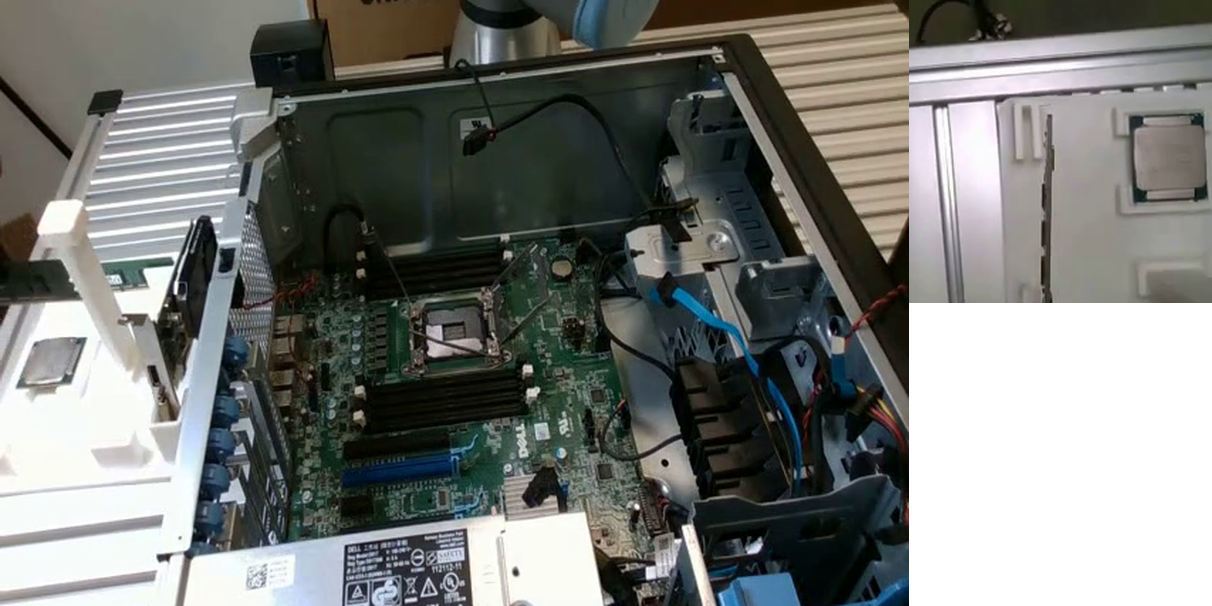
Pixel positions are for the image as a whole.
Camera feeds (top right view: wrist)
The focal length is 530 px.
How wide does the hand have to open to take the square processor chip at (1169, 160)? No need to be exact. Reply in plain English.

I'd estimate 4 centimetres.

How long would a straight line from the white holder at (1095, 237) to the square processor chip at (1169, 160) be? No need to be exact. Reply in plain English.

About 6 centimetres, straight-line.

